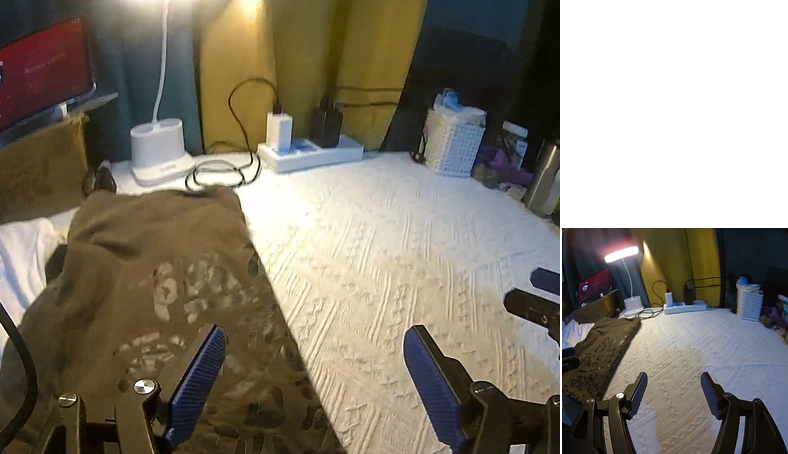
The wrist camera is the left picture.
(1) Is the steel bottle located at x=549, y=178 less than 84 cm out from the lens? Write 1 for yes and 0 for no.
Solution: 1
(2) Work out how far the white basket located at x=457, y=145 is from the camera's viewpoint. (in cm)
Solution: ~46 cm.
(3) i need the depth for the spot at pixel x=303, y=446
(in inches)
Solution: ~6 in.
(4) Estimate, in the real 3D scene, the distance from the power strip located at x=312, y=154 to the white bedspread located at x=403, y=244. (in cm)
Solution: ~23 cm.
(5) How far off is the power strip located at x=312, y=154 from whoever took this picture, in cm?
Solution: ~48 cm.
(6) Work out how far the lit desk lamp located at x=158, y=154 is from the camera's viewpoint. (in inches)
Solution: ~17 in.
